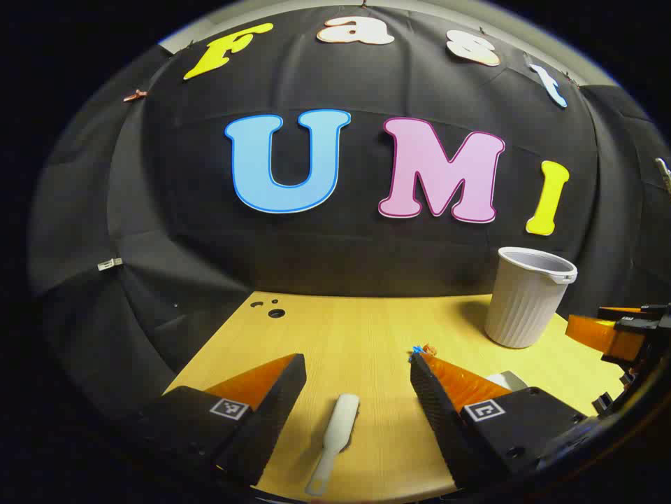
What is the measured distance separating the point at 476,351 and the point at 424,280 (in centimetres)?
29.4

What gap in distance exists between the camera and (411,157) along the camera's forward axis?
47.8 centimetres

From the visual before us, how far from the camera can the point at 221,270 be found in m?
0.689

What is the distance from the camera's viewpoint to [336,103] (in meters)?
0.439

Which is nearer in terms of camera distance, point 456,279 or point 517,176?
point 517,176

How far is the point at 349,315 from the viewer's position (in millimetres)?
618

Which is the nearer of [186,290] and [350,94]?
[350,94]

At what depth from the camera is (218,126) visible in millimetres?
476

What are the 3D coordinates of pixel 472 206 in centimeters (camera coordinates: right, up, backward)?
(36.6, 14.1, -50.9)

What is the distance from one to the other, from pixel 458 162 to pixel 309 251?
490mm

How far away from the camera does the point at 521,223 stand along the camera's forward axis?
1.622 feet

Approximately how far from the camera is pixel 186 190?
569 millimetres

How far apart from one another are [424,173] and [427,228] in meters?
0.169

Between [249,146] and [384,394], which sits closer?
[384,394]

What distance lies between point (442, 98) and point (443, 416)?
66.8 centimetres

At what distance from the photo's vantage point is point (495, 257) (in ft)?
1.855

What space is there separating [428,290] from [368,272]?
8.22 inches

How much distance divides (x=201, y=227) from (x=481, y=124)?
2.929 ft

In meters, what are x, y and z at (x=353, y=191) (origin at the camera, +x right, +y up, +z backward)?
(0.043, 0.172, -0.541)

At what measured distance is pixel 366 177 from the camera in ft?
1.709

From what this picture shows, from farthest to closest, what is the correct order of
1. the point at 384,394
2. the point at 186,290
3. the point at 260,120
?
the point at 186,290
the point at 260,120
the point at 384,394

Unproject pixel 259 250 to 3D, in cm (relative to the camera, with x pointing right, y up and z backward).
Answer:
(-22.8, 0.4, -64.3)

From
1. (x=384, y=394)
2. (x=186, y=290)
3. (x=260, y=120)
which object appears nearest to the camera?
(x=384, y=394)
